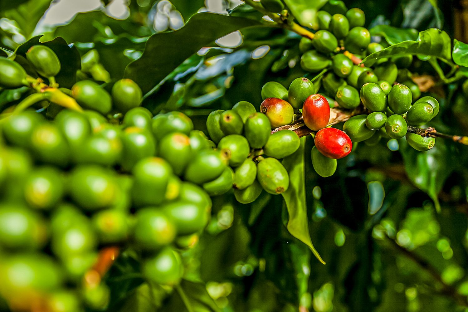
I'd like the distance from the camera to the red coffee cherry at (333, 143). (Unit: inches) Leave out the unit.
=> 7
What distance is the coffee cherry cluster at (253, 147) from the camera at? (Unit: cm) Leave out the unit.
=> 19
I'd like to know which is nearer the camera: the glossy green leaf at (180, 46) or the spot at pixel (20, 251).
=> spot at pixel (20, 251)
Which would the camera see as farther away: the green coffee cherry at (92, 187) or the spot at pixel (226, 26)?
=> spot at pixel (226, 26)
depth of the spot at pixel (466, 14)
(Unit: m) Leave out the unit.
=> 0.29
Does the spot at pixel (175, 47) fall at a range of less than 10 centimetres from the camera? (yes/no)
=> no
